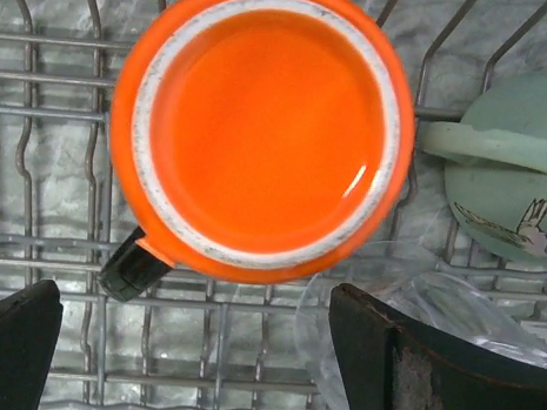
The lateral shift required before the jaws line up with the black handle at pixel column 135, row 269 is 2.4 cm to the left.
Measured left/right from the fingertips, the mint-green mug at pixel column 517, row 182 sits 12.0 cm to the right.
